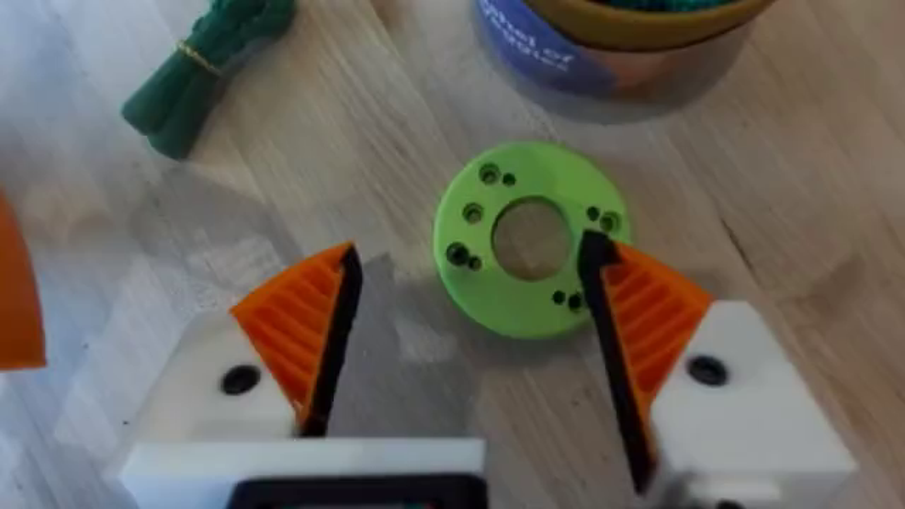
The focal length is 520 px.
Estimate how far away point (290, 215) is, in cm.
25.0
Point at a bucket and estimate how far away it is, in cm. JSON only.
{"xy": [588, 48], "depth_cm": 18.1}
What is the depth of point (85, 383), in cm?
24.5
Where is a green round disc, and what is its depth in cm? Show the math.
Pixel: (523, 171)
Endpoints: (481, 323), (572, 151)
Apparent span = sqrt((572 - 481)**2 + (323 - 151)**2) = 195 px
Real span ~ 8.7 cm
Depth = focal length * real span / apparent span = 520 * 8.7 / 195 = 23.2 cm
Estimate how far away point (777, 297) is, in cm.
24.5
